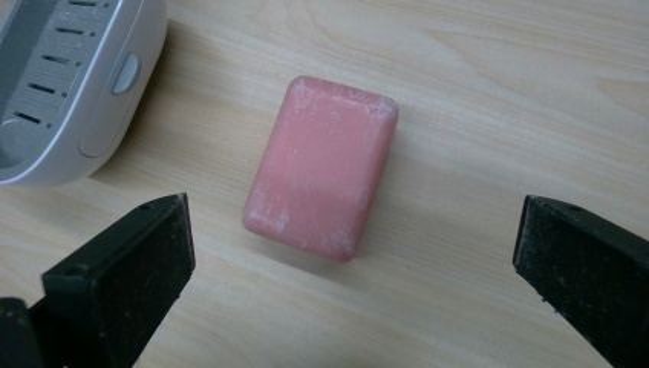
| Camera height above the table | 16.9 centimetres |
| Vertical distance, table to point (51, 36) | 2.8 centimetres |
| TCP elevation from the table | 5.6 centimetres |
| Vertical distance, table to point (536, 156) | 0.0 centimetres |
